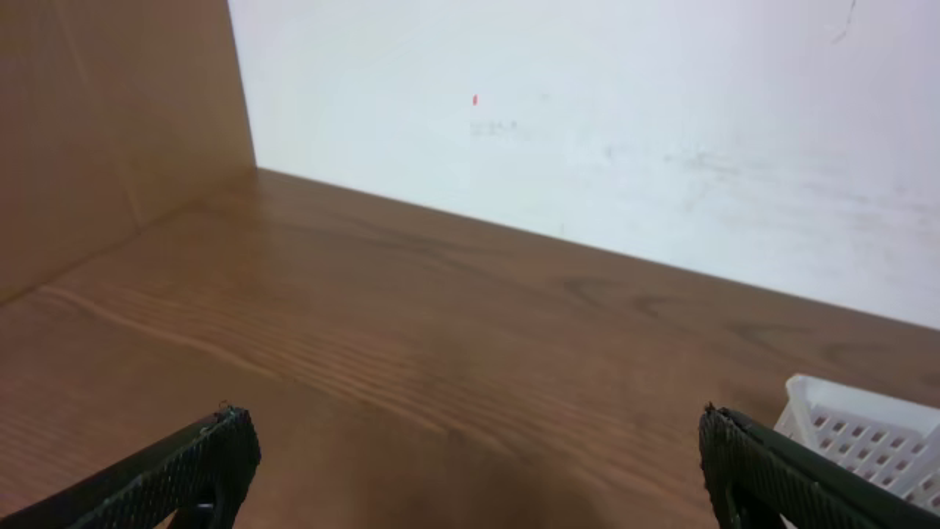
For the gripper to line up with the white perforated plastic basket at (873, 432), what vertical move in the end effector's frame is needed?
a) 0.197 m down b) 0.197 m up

a) 0.197 m down

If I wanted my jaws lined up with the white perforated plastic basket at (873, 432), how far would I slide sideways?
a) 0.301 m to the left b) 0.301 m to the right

b) 0.301 m to the right

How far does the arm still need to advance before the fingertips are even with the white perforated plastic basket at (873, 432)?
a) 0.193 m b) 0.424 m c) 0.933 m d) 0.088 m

a) 0.193 m

